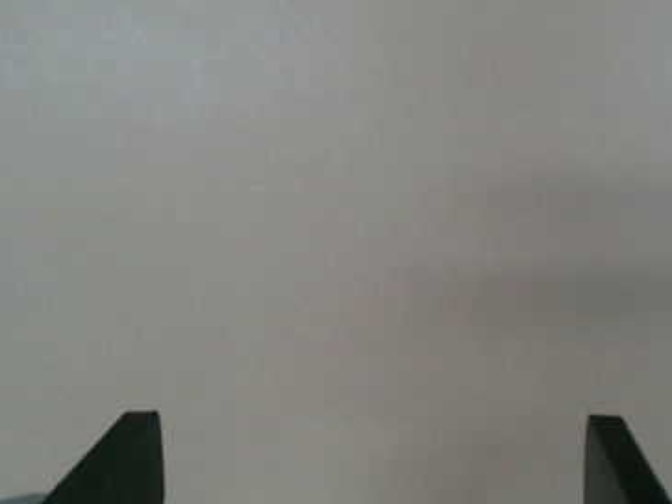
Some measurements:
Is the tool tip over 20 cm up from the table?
Yes.
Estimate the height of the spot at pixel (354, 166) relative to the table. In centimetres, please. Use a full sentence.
The spot at pixel (354, 166) is 0.0 cm above the table.
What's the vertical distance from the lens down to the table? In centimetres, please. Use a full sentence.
The camera is 61.9 cm above the table.
